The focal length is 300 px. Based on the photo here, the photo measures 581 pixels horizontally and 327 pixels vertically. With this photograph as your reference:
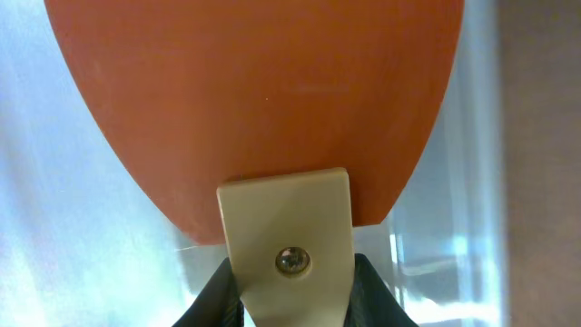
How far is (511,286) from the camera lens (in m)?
0.21

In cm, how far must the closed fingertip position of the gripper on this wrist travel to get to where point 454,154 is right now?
16.0

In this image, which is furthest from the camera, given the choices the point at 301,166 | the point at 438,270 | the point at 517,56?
the point at 438,270

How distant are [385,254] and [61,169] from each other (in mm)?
241

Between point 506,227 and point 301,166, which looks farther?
point 506,227

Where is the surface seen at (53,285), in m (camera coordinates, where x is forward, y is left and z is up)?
(0.225, 0.181, -0.095)

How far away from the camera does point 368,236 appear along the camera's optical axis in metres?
0.21

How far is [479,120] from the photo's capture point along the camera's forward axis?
0.20 meters

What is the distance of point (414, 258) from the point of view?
212 millimetres

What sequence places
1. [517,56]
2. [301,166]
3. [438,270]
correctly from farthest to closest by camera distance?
[438,270]
[517,56]
[301,166]

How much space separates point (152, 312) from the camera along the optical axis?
0.23 meters

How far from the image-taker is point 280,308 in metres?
0.08

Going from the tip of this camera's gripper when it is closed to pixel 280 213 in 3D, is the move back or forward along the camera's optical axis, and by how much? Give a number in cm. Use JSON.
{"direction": "back", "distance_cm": 1.9}

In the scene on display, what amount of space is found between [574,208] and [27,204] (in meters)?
0.39

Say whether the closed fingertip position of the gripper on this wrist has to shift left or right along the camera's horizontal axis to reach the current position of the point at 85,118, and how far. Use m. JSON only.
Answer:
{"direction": "left", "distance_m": 0.140}

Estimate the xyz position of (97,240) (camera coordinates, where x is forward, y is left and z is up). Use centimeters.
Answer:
(21.7, 14.1, -5.8)

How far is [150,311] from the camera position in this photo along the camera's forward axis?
22.5 cm

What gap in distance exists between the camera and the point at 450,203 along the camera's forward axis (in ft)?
0.67

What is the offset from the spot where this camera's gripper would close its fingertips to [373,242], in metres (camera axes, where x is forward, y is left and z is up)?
(0.117, -0.062, -0.023)

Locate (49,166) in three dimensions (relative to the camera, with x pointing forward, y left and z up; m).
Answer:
(0.209, 0.171, -0.003)

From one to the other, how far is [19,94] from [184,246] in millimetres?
155

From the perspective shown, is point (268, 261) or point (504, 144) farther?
point (504, 144)

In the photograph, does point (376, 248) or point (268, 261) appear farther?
point (376, 248)

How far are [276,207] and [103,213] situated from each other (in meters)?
0.19

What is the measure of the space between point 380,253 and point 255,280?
6.14 inches

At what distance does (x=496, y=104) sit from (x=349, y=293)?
0.18 m

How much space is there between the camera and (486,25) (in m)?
0.19
